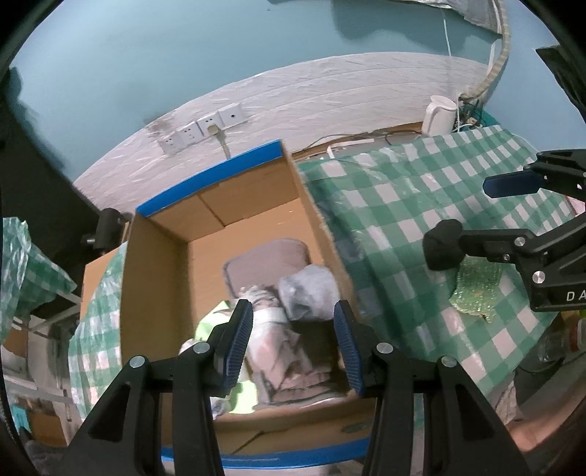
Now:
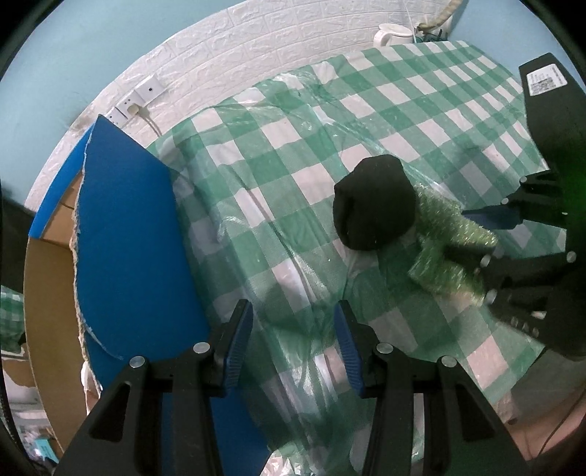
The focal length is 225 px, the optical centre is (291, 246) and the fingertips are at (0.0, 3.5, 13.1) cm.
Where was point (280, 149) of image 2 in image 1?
[389, 204]
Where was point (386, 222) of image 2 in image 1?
[455, 256]
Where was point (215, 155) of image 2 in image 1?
[349, 198]
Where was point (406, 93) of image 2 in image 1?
[459, 175]
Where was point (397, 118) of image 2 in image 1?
[454, 193]
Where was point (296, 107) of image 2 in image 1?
[396, 177]
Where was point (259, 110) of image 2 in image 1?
[372, 172]
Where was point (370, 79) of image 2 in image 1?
[438, 162]
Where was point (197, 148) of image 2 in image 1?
[333, 189]
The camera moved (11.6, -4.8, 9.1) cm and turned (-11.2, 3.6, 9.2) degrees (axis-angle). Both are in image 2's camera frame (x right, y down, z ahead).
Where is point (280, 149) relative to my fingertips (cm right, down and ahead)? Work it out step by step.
Match in image 1: (389, 204)
Lens distortion: too large to triangulate
Depth by eye ~ 19.5 cm
Right of the camera ~ -1.0 cm
Down from the camera ~ -9.0 cm
From the fingertips = (right, down, depth) - fingertips = (-1.0, -9.0, 19.5) - (0.0, 3.5, 13.1) = (-1.0, -12.5, 6.4) cm
Between the fingers? no
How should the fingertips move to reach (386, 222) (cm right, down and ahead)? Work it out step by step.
Match in image 1: (455, 256)
Lens distortion: too large to triangulate
Depth by eye ~ 12.8 cm
Right of the camera ~ 5.8 cm
Down from the camera ~ -1.5 cm
From the fingertips = (right, down, depth) - fingertips = (5.8, -1.5, 12.8) - (0.0, 3.5, 13.1) = (5.8, -5.0, -0.3) cm
Between the fingers? no
